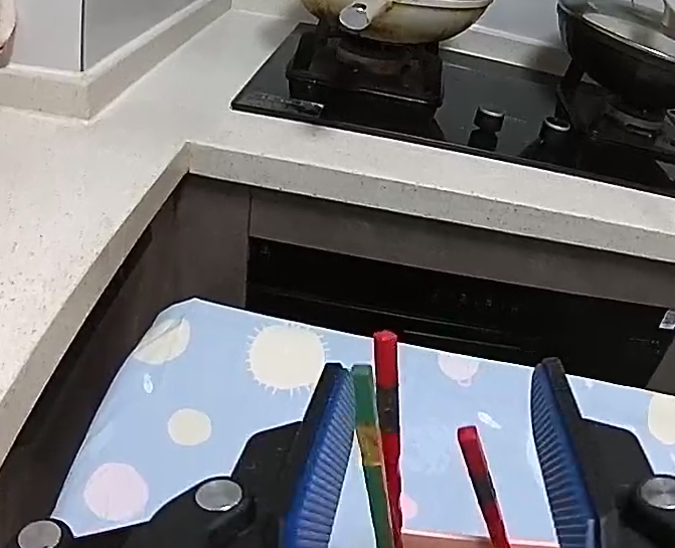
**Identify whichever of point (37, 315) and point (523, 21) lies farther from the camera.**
Point (523, 21)

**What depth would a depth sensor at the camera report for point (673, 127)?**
Approximately 92.0 cm

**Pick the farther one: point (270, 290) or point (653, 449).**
Point (270, 290)

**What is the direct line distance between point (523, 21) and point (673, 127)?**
Approximately 36.7 cm

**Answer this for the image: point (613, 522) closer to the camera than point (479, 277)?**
Yes

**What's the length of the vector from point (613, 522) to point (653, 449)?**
Approximately 47.6 cm

